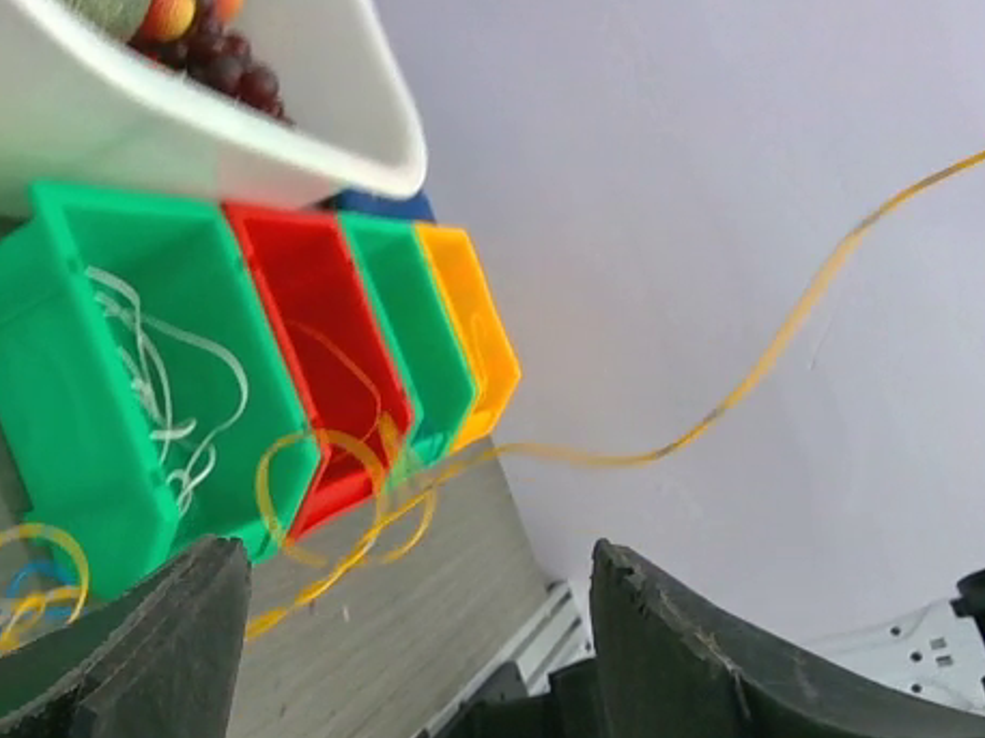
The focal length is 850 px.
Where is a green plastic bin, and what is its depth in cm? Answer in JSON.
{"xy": [37, 336], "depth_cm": 33.6}
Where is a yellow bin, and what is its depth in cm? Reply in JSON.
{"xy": [463, 287], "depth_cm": 74.8}
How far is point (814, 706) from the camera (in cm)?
7.2
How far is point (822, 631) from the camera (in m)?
0.81
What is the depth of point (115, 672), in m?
0.09
